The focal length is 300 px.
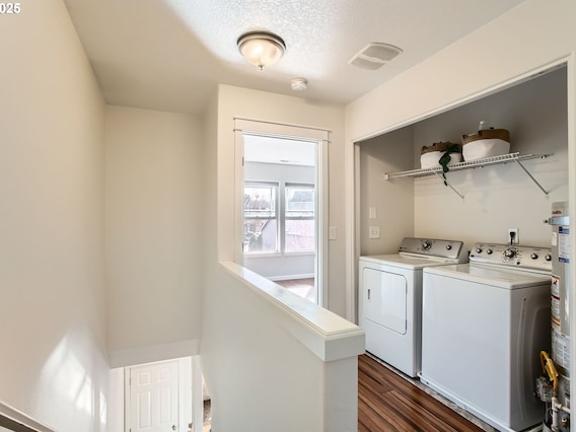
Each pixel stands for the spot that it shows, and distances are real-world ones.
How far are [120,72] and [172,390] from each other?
15.4ft

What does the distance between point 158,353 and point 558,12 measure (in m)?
4.07

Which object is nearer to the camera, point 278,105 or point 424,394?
point 424,394

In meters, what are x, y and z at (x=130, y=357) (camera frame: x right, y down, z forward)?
(-1.63, 1.47, 3.14)

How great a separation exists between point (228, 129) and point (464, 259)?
234 cm

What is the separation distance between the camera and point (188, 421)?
487 cm

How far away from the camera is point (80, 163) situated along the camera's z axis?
207cm

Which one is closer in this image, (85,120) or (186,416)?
(85,120)

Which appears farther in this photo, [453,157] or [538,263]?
[453,157]

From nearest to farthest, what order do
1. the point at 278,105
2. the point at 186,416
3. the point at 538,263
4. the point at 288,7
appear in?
the point at 288,7 → the point at 538,263 → the point at 278,105 → the point at 186,416

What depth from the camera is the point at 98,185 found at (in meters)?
2.75

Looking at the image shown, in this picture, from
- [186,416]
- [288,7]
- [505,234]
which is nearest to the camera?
[288,7]

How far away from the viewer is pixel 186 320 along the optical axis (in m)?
3.37

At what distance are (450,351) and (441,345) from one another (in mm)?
77

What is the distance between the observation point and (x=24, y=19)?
120 centimetres

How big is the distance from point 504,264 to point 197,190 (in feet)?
9.80

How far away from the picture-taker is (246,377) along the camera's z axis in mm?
1728

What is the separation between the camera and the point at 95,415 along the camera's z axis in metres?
2.43

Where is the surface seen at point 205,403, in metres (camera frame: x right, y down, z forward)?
(-1.67, 3.80, 6.09)

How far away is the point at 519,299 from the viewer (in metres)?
1.68

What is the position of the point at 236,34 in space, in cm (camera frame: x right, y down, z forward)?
(-31, -110, 182)

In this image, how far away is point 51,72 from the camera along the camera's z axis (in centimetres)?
148

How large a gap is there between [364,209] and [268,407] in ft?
6.80
